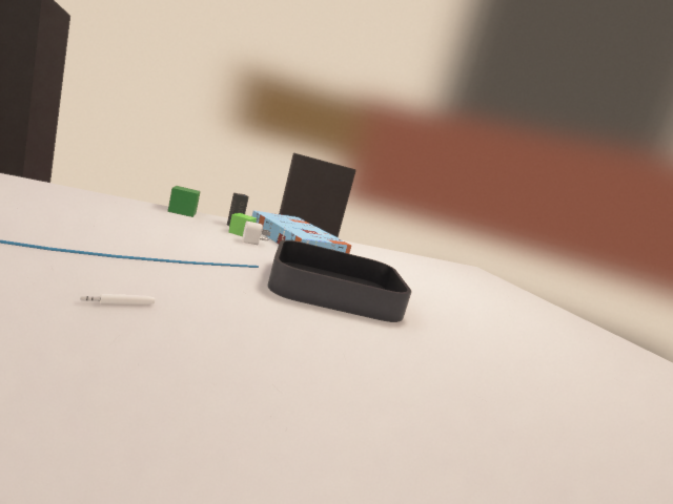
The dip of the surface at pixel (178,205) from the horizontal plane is 90 degrees.
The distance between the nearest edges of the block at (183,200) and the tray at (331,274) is 0.239 m.
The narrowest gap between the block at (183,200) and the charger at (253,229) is 0.130 m.
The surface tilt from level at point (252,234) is 90 degrees.
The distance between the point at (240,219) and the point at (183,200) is 0.121 m.
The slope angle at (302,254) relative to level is 90 degrees.
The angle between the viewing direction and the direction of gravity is 79 degrees.
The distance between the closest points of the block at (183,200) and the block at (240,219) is 0.083 m.
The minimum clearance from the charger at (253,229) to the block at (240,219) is 0.021 m.
